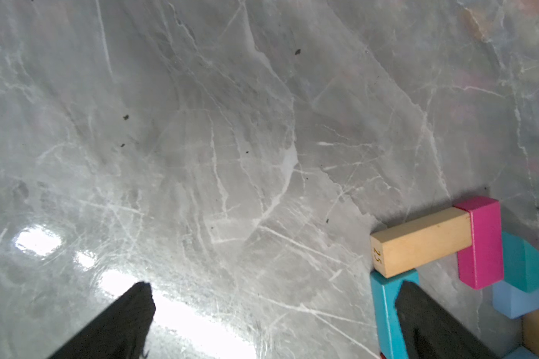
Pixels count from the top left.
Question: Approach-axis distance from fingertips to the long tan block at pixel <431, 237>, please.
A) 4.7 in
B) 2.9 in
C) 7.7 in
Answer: B) 2.9 in

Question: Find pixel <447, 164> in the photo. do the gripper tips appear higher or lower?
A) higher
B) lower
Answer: B) lower

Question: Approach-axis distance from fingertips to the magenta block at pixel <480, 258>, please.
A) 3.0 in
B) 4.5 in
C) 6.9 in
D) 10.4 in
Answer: A) 3.0 in

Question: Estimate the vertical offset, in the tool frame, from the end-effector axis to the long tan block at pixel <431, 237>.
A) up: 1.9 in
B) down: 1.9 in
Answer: B) down: 1.9 in

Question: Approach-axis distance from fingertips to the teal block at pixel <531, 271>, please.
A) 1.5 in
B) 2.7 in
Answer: B) 2.7 in

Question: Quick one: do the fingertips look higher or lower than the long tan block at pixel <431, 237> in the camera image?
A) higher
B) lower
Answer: B) lower

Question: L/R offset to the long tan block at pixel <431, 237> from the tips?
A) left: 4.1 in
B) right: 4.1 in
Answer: B) right: 4.1 in

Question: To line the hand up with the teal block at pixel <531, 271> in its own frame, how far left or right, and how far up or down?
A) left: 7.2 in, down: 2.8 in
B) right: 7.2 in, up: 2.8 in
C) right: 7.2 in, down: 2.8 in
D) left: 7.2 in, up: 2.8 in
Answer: C) right: 7.2 in, down: 2.8 in

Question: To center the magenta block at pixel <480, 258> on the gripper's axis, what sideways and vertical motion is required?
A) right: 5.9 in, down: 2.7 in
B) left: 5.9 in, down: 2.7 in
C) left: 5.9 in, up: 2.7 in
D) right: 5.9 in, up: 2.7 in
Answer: A) right: 5.9 in, down: 2.7 in

